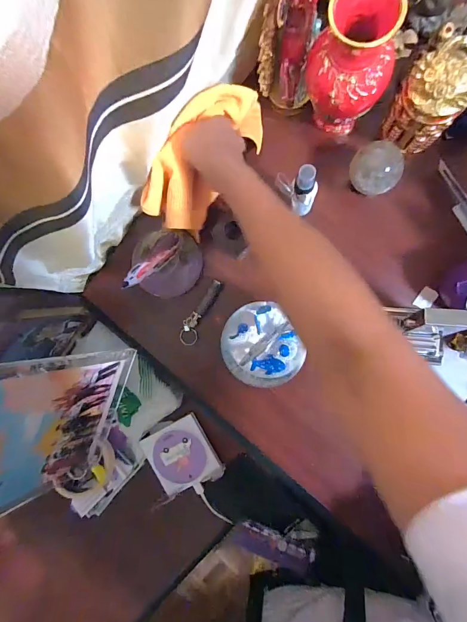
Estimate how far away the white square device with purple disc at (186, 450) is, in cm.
52.7
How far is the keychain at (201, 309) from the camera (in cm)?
46.4
